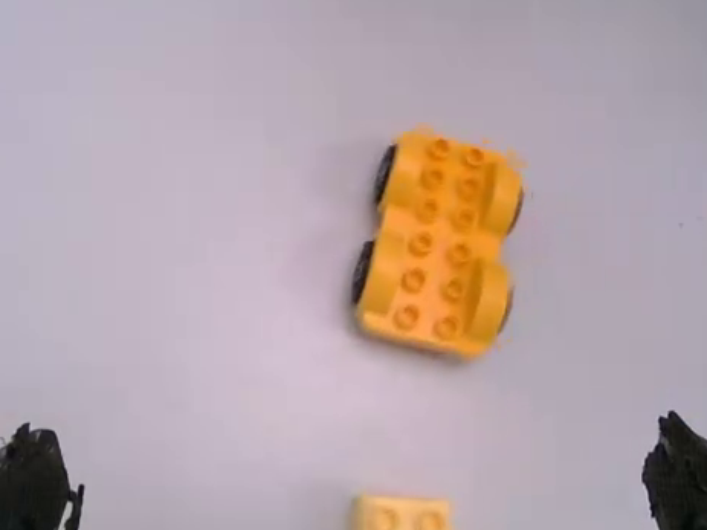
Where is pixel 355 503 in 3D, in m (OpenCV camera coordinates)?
(0.000, 0.090, 0.226)

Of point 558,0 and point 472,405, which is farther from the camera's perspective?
point 558,0

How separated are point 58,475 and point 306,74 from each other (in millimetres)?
238

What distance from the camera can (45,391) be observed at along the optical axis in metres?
0.223

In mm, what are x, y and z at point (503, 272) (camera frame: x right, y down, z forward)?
(59, 3, 236)

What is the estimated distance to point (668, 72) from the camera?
33.6 centimetres

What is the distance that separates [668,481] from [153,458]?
0.182 metres

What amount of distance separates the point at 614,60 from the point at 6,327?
0.330m

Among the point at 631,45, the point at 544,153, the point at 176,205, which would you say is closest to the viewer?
the point at 176,205

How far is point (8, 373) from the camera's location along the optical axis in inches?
8.77

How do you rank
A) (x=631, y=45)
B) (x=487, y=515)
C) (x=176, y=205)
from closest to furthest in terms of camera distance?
(x=487, y=515), (x=176, y=205), (x=631, y=45)

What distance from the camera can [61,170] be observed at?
25.5 cm

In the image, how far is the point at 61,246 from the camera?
0.243 m

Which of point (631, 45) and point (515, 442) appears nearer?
point (515, 442)

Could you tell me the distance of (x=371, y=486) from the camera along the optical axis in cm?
23.0

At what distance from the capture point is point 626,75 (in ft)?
1.081

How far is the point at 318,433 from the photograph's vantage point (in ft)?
0.768

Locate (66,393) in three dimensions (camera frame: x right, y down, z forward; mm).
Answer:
(-108, 48, 224)

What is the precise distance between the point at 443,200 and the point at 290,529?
0.469 feet

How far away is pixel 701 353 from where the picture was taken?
27.4cm

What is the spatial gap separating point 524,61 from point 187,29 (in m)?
0.178

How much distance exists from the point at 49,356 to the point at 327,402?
0.109 meters
